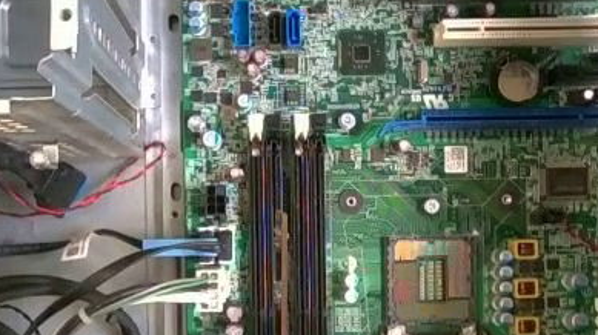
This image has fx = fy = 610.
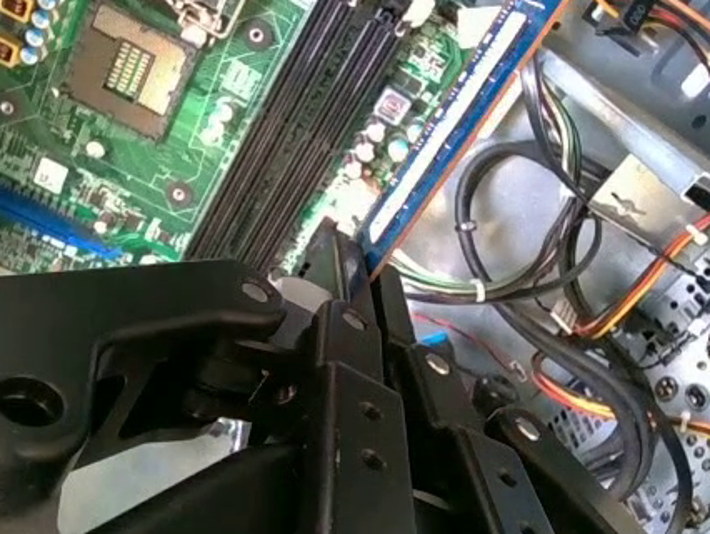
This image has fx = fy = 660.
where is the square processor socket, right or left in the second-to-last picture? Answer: right
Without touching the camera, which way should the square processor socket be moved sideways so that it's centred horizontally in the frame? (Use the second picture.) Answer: right
